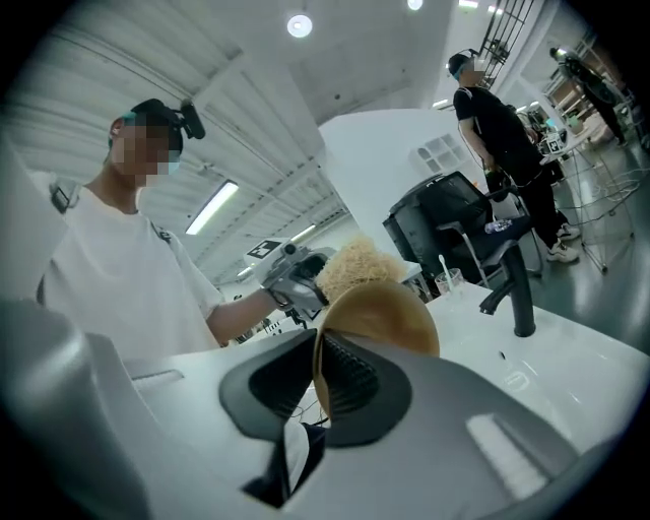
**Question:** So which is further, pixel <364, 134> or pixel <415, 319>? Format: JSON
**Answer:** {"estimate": "pixel <364, 134>"}

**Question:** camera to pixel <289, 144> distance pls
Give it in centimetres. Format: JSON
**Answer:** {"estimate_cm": 196}

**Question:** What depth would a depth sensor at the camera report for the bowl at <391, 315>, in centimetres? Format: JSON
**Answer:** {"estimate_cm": 14}

